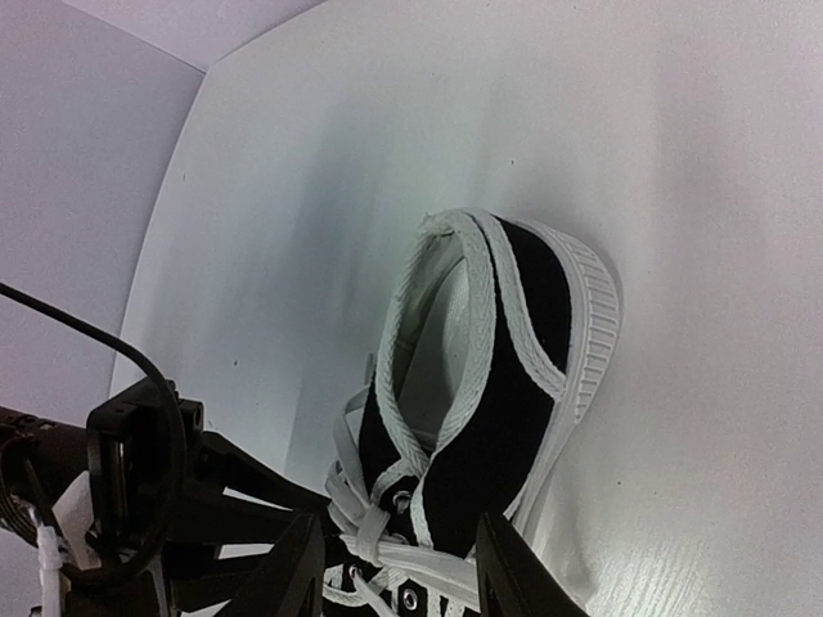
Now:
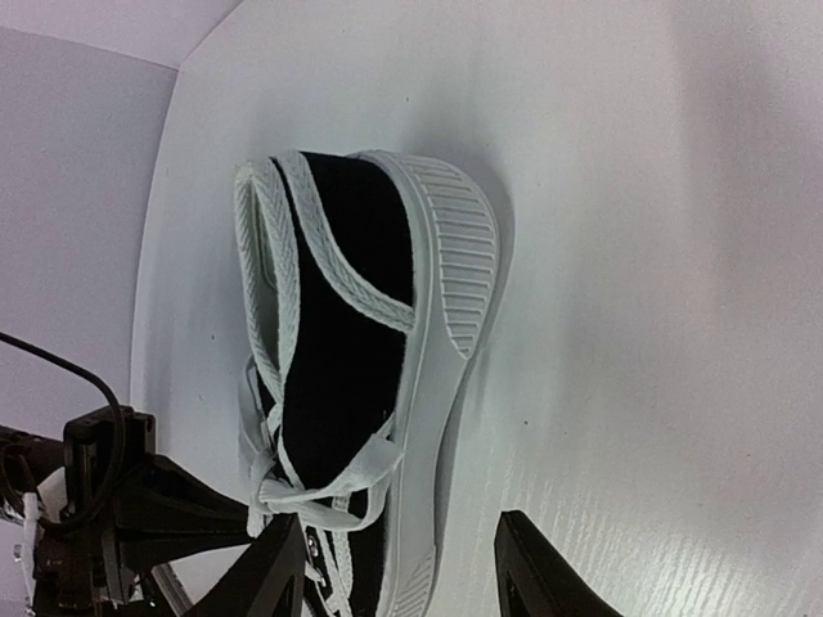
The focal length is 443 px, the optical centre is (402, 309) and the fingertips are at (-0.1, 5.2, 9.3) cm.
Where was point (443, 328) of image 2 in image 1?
[575, 397]
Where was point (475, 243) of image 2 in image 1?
[607, 322]
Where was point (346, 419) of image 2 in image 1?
[496, 481]
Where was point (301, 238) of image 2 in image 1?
[500, 305]
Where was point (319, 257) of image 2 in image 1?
[513, 326]
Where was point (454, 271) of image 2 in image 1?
[593, 347]
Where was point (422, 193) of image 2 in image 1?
[581, 273]
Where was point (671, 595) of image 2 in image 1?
out of view
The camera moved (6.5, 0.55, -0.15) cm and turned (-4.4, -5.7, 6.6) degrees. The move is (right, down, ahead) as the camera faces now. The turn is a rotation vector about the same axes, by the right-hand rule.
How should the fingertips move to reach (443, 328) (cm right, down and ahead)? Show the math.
Same point in image 1: (575, 397)
Lens distortion: too large to triangulate
Depth by eye: about 14.1 cm
Right of the camera = (x - centre x) * depth / focal length = (443 - 402) * 14.1 / 443 = 1.3 cm
Down from the camera = (y - centre y) * depth / focal length = (328 - 309) * 14.1 / 443 = 0.6 cm
Offset = (right, down, depth) - fingertips = (1.3, 0.6, 14.1) - (-0.1, 5.2, 9.3) = (1.4, -4.6, 4.8) cm
Would closing now pinch that exact spot? no
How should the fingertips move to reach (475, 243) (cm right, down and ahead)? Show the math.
Same point in image 1: (607, 322)
Lens distortion: too large to triangulate
Depth by eye: about 14.4 cm
Right of the camera = (x - centre x) * depth / focal length = (475 - 402) * 14.4 / 443 = 2.4 cm
Down from the camera = (y - centre y) * depth / focal length = (243 - 309) * 14.4 / 443 = -2.1 cm
Offset = (right, down, depth) - fingertips = (2.4, -2.1, 14.4) - (-0.1, 5.2, 9.3) = (2.5, -7.3, 5.1) cm
Would closing now pinch that exact spot? no
